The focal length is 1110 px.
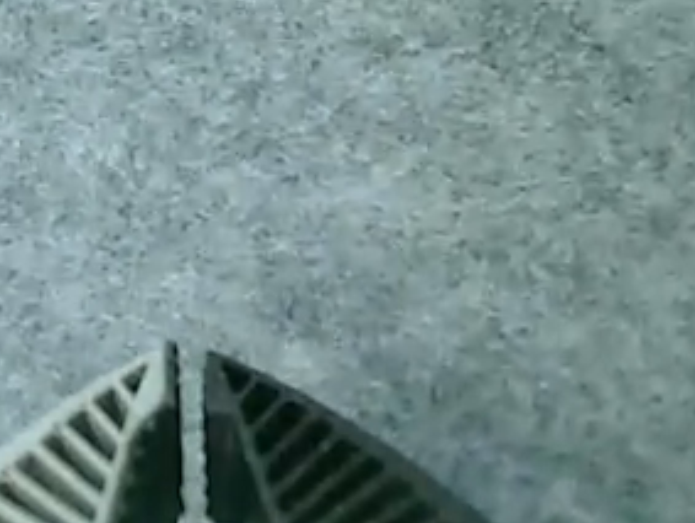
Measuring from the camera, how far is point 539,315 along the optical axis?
6.31 inches

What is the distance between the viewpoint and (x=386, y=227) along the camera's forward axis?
0.166 metres

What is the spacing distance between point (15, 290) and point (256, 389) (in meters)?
0.059

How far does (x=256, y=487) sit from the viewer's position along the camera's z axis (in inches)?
4.30

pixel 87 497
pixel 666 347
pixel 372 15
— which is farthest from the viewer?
pixel 372 15

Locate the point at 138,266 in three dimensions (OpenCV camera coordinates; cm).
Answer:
(-3.2, 0.1, 16.7)

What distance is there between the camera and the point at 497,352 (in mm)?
159

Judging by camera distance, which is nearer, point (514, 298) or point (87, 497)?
point (87, 497)

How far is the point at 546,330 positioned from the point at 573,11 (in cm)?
5.2

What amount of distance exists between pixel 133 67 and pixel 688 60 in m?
0.087

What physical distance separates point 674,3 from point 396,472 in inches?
3.87

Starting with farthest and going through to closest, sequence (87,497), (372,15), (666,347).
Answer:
(372,15), (666,347), (87,497)

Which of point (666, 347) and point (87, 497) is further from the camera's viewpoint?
point (666, 347)

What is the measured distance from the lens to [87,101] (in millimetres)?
177

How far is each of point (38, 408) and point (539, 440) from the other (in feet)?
0.235

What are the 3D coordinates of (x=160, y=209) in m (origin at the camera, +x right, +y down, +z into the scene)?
(-0.029, -0.008, 0.170)

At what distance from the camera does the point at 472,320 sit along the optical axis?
0.161 metres

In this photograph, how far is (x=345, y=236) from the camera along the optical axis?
0.166m

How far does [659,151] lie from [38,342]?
96 mm

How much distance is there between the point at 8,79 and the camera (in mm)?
179

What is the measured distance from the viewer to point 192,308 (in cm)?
16.5

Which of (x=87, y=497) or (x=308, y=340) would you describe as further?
(x=308, y=340)

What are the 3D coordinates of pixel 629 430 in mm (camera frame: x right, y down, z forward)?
(38, 23, 154)
